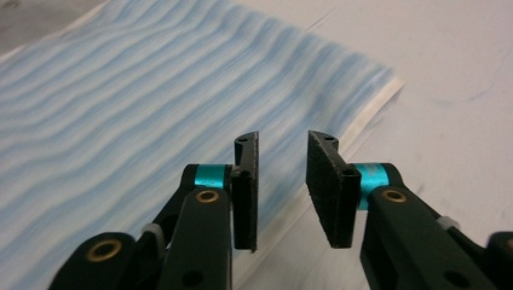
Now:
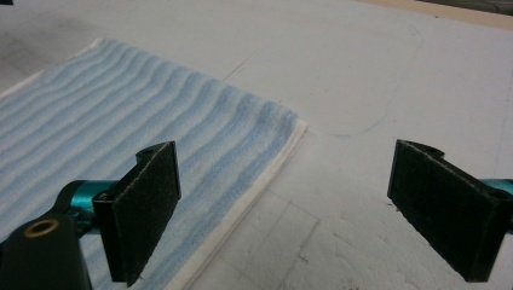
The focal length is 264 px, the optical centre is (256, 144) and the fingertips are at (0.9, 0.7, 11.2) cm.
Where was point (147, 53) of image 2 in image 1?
out of view
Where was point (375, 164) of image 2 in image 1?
[483, 136]
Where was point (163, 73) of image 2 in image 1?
[236, 17]
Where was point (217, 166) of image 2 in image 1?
[302, 121]
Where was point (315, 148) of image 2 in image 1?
[412, 110]
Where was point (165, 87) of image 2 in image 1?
[238, 32]
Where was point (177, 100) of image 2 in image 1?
[252, 47]
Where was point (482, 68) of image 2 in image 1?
out of view
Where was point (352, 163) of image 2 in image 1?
[456, 132]
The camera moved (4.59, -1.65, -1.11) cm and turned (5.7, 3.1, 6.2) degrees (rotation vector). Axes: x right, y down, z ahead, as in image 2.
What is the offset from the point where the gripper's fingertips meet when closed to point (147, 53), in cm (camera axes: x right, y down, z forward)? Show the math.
Same point in image 1: out of view, so can't triangulate
Depth by eye ≈ 27.7 cm
Right of the camera = (x - centre x) * depth / focal length = (147 - 256) * 27.7 / 264 = -11.4 cm
Down from the camera = (y - centre y) * depth / focal length = (53 - 144) * 27.7 / 264 = -9.5 cm
From the fingertips = (right, down, depth) - fingertips = (-11.4, -9.5, 27.7) - (0.9, 0.7, 11.2) = (-12.3, -10.2, 16.5) cm
Between the fingers? no
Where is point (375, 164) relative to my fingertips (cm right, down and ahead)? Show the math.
Same point in image 1: (483, 136)
Lens distortion: small
Corrected for the turn = (483, 136) rotated by (-5.7, -3.1, -6.2) degrees = (458, 139)
Shift in x = 458 - 375 = 83 px
Pixels from centre = 458 - 256 = 202 px
Depth = (focal length * move right - pixels from centre * move ahead) / shift = (264 * 4.59 - 202 * (-1.11)) / 83 = (1211.76 - (-224.22)) / 83 = 1435.98 / 83 = 17.3 cm
Right of the camera = (x - centre x) * depth / focal length = (375 - 256) * 17.3 / 264 = 7.8 cm
Down from the camera = (y - centre y) * depth / focal length = (164 - 144) * 17.3 / 264 = 1.3 cm
From the fingertips = (right, down, depth) - fingertips = (7.8, 1.3, 17.3) - (0.9, 0.7, 11.2) = (6.9, 0.6, 6.1) cm
Between the fingers? no
